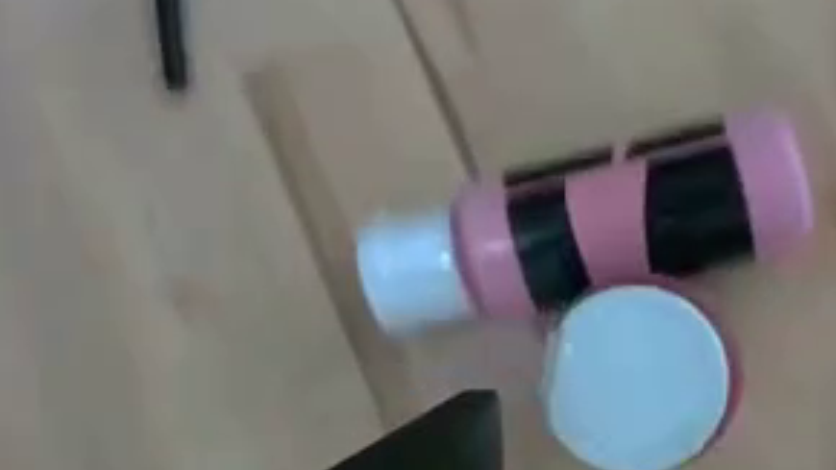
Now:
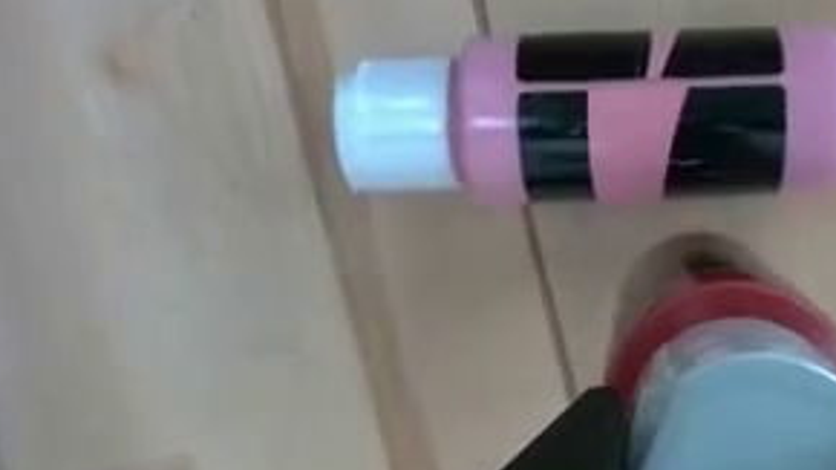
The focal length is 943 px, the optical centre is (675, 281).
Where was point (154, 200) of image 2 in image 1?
[217, 397]
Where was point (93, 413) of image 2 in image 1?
out of view
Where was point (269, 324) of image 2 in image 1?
out of view
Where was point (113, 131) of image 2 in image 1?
[178, 343]
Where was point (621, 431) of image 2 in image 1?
on the gripper
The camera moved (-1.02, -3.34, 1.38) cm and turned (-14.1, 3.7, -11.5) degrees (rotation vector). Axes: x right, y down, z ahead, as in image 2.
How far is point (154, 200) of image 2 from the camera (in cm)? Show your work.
Match in image 1: (217, 397)
Lens distortion: small
Without the rotation = (217, 397) rotated by (14.1, -3.7, 11.5) degrees = (142, 60)
Parallax in y = 60 - 200 = -140 px
Pixels from centre = 60 - 281 = -221 px
Depth = (focal length * move down - pixels from centre * move ahead) / parallax = (943 * (-3.34) - (-221) * 1.38) / (-140) = (-3149.62 - (-304.98)) / (-140) = -2844.64 / (-140) = 20.3 cm
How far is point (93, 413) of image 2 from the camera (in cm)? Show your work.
Match in image 1: out of view, so can't triangulate
Depth: about 21.3 cm
